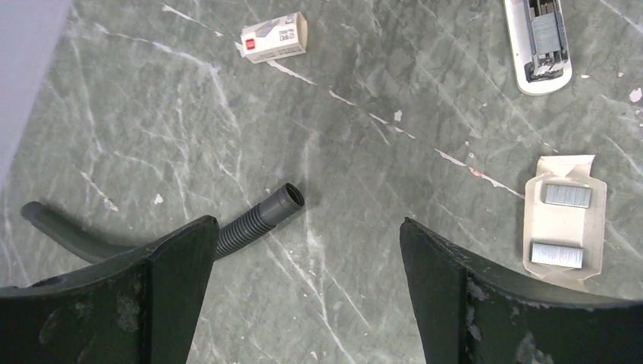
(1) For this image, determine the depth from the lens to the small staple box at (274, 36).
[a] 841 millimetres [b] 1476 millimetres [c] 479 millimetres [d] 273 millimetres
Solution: [d]
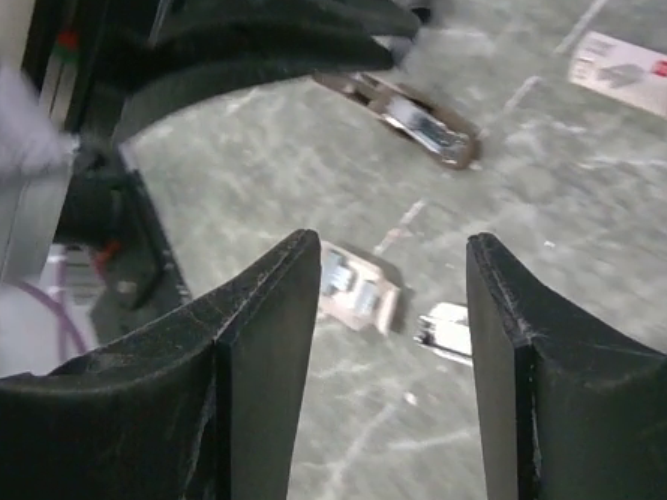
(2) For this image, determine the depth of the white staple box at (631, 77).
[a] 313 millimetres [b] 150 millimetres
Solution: [a]
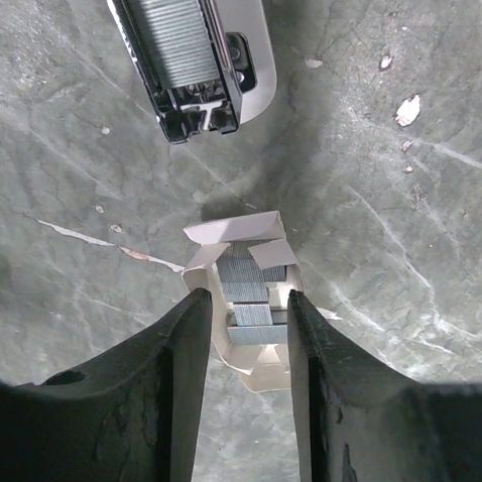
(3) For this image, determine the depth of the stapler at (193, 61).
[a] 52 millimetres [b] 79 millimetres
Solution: [b]
